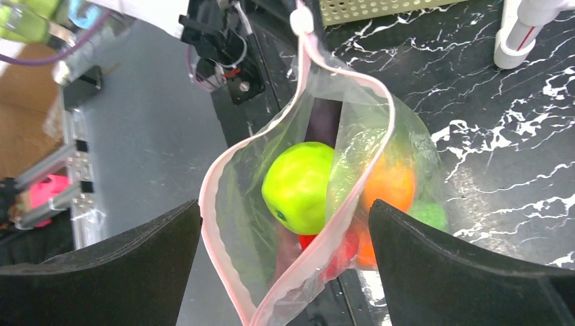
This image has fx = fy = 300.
distance from fingertips to the green fruit at column 294, row 187? Answer in a sentence. Answer: Distance from the claw tips to the green fruit at column 294, row 187 is estimated at 68 millimeters.
